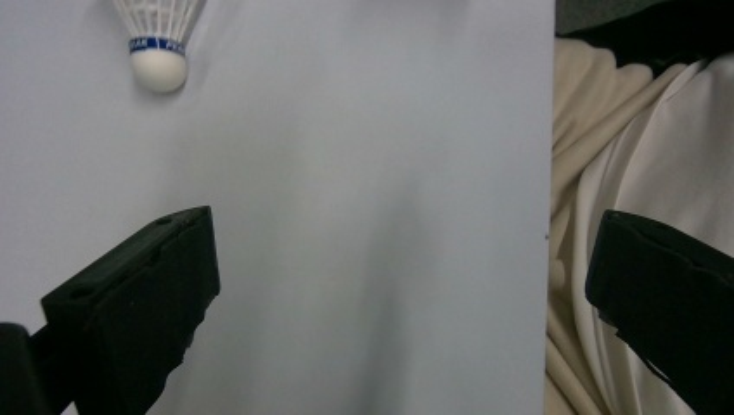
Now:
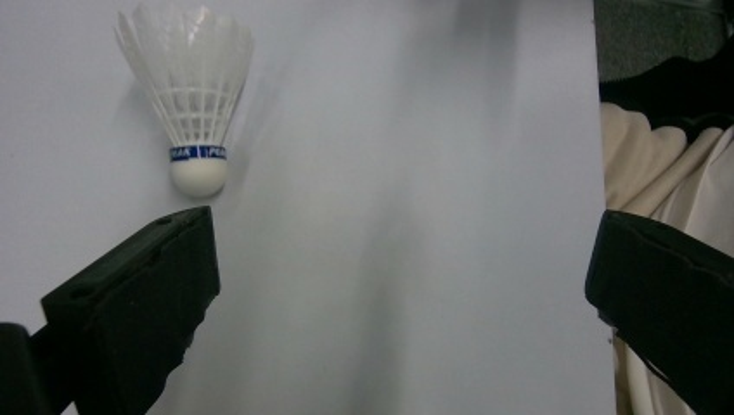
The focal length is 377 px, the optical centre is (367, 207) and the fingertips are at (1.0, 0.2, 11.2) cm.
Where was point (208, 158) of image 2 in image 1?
[166, 50]
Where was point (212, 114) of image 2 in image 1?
[169, 9]
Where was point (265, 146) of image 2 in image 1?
[225, 53]
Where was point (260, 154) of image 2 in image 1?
[220, 61]
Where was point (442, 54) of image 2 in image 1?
out of view
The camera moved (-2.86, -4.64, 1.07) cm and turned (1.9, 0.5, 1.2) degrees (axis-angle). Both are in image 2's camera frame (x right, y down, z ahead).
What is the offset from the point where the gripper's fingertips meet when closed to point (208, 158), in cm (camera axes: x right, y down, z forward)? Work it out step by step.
Same point in image 1: (166, 50)
Lens distortion: small
Corrected for the turn = (166, 50) rotated by (-1.9, -0.5, -1.2) degrees = (161, 68)
Parallax in y = 68 − 158 = -90 px
Pixels from centre = 68 − 207 = -139 px
Depth = (focal length × move down − pixels from centre × move ahead) ÷ parallax = (377 × (-4.64) − (-139) × 1.07) ÷ (-90) = (-1749.28 − (-148.73)) ÷ (-90) = -1600.55 ÷ (-90) = 17.8 cm
Right of the camera = (x − centre x) × depth ÷ focal length = (208 − 367) × 17.8 ÷ 377 = -7.5 cm
Down from the camera = (y − centre y) × depth ÷ focal length = (158 − 207) × 17.8 ÷ 377 = -2.3 cm
From the fingertips = (right, down, depth) − fingertips = (-7.5, -2.3, 17.8) − (1.0, 0.2, 11.2) = (-8.5, -2.5, 6.6) cm
If I closed now, would that point be between the fingertips? no
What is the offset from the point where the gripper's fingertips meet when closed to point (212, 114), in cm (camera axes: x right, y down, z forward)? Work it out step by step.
Same point in image 1: (169, 9)
Lens distortion: small
Corrected for the turn = (169, 9) rotated by (-1.9, -0.5, -1.2) degrees = (164, 28)
Parallax in y = 28 − 114 = -86 px
Pixels from centre = 28 − 207 = -179 px
Depth = (focal length × move down − pixels from centre × move ahead) ÷ parallax = (377 × (-4.64) − (-179) × 1.07) ÷ (-86) = (-1749.28 − (-191.53)) ÷ (-86) = -1557.75 ÷ (-86) = 18.1 cm
Right of the camera = (x − centre x) × depth ÷ focal length = (212 − 367) × 18.1 ÷ 377 = -7.4 cm
Down from the camera = (y − centre y) × depth ÷ focal length = (114 − 207) × 18.1 ÷ 377 = -4.5 cm
From the fingertips = (right, down, depth) − fingertips = (-7.4, -4.5, 18.1) − (1.0, 0.2, 11.2) = (-8.4, -4.7, 6.9) cm
If I closed now, would that point be between the fingertips? no
